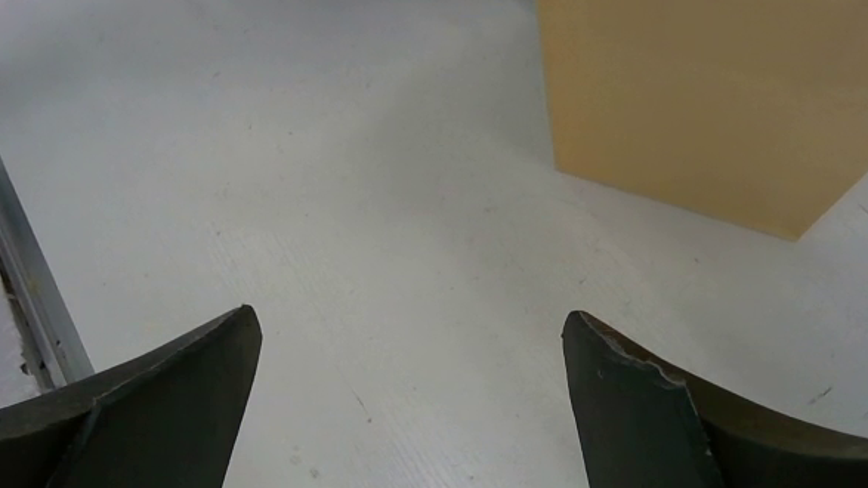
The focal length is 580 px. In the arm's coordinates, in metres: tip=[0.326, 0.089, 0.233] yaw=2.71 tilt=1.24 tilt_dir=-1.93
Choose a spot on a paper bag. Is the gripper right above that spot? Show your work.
Paper bag: pixel (728, 85)
Where the gripper would land: (503, 405)
Gap right in the image ≈ 0.110 m
Gap up in the image ≈ 0.109 m
Image right, in the arm's axes = (cos(yaw), sin(yaw)) = (cos(2.71), sin(2.71)) = (-0.908, 0.418)
Image up, in the arm's axes = (-sin(yaw), cos(yaw)) = (-0.418, -0.908)
Move = gap right × image right + gap up × image up = 0.110 × (-0.908, 0.418) + 0.109 × (-0.418, -0.908) = (-0.145, -0.053) m
Target = tip + move = (0.326, 0.089) + (-0.145, -0.053) = (0.181, 0.036) m
Length of the move = √((-0.145)² + (-0.053)²) = 0.154 m
Lined up (within 0.02 m)? 0.154 ≥ 0.02, so no
